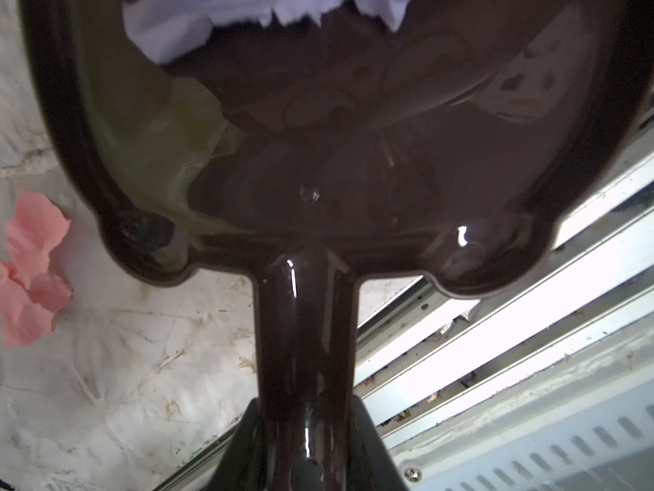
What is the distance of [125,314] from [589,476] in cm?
28.1

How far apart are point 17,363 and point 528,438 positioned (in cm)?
34.9

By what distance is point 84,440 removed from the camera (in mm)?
211

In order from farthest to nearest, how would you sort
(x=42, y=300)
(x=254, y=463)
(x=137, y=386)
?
(x=137, y=386), (x=42, y=300), (x=254, y=463)

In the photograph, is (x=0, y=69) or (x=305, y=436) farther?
(x=0, y=69)

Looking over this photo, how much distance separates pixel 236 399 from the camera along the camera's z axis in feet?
0.568

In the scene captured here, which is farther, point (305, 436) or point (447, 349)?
point (447, 349)

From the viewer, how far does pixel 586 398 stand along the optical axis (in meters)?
0.144

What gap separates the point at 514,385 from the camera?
5.83 inches

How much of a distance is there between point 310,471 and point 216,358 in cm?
12.1

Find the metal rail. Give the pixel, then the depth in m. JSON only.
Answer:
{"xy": [508, 340], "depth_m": 0.141}

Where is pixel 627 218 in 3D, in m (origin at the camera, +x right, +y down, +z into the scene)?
(0.116, -0.009, 0.120)

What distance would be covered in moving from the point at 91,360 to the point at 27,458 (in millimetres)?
183

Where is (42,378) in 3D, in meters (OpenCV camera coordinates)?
(-0.221, 0.096, 0.189)

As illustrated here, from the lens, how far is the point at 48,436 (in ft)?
0.707

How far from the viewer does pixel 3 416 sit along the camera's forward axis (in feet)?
0.699

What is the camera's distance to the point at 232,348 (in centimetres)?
15.9

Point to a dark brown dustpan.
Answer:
(339, 148)

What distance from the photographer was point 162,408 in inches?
7.27
